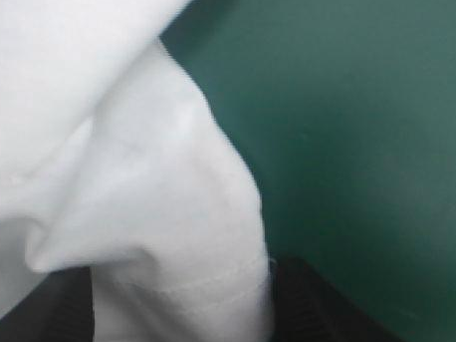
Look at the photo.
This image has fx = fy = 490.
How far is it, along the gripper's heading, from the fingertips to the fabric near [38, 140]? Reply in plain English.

Looks like 1.0 cm.

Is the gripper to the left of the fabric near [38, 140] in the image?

Nope

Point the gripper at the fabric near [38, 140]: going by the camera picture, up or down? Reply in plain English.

Shift up, then it points at the fabric near [38, 140].

